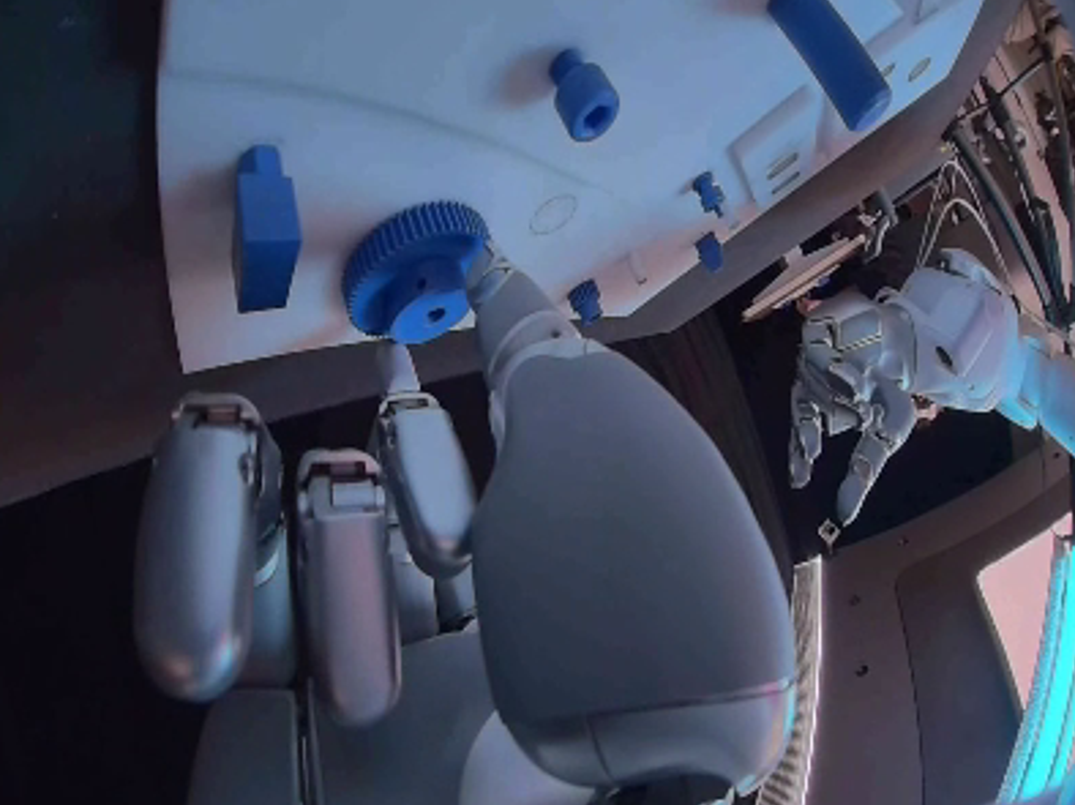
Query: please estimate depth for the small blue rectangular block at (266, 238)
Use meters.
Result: The camera is 0.061 m from the small blue rectangular block at (266, 238).
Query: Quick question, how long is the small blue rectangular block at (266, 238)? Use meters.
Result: Probably 0.031 m.
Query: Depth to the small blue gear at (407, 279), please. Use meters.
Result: About 0.118 m from the camera.
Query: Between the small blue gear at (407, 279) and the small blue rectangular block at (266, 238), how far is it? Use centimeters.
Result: 6.0 cm
